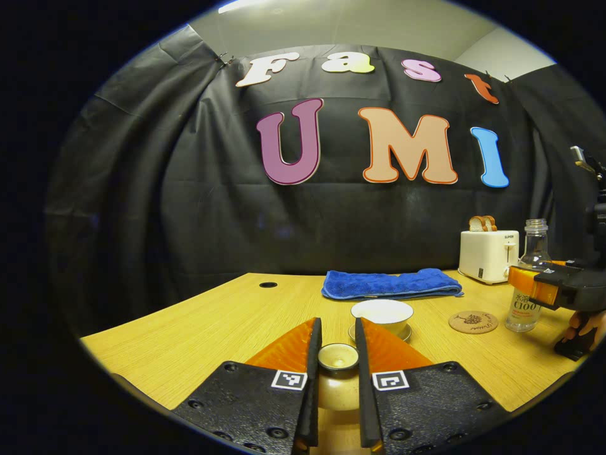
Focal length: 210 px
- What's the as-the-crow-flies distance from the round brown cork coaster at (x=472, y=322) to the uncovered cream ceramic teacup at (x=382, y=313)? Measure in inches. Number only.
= 6.8
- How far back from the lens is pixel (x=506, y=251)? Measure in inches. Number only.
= 12.3
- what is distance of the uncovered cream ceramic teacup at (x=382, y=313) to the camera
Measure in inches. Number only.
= 9.6
